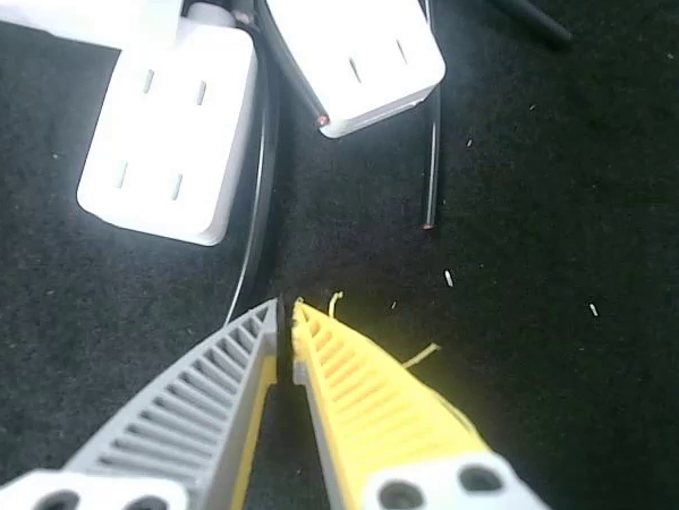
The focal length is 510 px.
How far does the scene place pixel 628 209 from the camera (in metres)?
0.16

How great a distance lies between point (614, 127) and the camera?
0.16m

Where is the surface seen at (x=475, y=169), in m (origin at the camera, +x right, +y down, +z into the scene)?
(0.041, -0.026, 0.157)

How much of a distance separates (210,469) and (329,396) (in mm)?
28

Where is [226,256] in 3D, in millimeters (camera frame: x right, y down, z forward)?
(-33, 0, 149)

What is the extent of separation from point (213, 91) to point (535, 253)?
4.09 inches

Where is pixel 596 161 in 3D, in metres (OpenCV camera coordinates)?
(0.079, -0.029, 0.160)

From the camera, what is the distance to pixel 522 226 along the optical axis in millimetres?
157

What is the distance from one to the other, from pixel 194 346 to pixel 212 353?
3.9 centimetres

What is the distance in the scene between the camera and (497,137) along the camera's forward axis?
0.520ft

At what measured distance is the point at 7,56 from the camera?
0.499 ft

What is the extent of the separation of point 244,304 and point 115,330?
0.04 metres

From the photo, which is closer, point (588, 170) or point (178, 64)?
point (178, 64)

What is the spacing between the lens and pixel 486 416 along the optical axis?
15.3 cm

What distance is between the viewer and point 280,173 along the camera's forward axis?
0.16m

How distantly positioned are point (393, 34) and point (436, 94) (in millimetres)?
23

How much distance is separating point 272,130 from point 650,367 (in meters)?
0.13

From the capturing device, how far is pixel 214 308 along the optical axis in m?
0.15

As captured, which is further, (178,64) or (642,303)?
(642,303)

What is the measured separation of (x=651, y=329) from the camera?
0.16 metres
